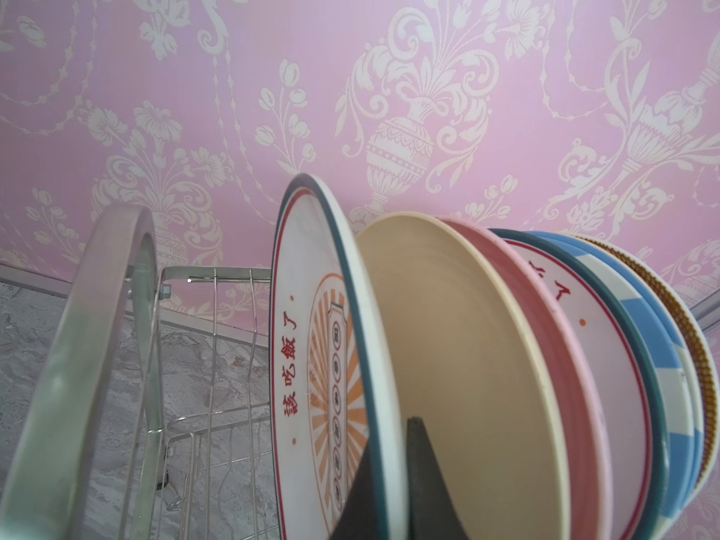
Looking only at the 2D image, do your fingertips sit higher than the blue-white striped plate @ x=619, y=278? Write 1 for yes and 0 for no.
0
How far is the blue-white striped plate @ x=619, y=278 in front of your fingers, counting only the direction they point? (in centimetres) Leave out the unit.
8.9
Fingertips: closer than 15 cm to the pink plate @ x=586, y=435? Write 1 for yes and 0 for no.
1
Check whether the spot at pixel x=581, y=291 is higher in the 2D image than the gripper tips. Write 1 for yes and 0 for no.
1
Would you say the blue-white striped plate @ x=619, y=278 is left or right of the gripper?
right
